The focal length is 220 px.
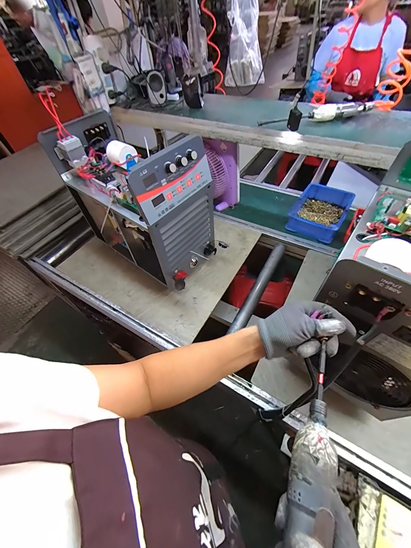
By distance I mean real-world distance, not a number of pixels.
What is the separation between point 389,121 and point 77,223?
1.307m

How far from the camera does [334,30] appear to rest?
125.9cm

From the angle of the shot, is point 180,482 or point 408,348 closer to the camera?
point 180,482

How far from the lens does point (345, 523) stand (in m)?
0.204

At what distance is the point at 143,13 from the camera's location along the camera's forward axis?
0.938 m

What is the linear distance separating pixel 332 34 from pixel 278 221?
3.920 feet

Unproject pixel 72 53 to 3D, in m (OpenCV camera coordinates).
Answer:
(-0.425, -0.702, 0.714)

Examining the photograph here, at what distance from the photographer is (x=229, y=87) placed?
1.033m

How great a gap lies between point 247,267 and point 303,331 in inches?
40.49

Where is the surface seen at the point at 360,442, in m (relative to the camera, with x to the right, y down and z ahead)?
(0.375, 0.409, 0.543)

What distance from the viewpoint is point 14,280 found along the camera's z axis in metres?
1.996

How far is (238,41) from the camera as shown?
88.4 centimetres

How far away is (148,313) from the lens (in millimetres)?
806

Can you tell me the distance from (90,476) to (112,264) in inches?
33.83

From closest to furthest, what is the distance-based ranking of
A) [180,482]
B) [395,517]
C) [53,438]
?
[53,438], [180,482], [395,517]

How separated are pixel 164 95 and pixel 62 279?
89.8 cm

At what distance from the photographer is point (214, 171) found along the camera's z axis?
3.376 feet

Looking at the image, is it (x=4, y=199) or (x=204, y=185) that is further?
(x=4, y=199)

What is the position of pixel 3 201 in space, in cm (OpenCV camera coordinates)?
(-95.3, -33.9, 105.6)

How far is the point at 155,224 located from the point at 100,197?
0.925ft

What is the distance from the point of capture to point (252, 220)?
1.141m

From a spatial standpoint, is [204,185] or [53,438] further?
[204,185]

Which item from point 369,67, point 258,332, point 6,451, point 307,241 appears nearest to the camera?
point 6,451
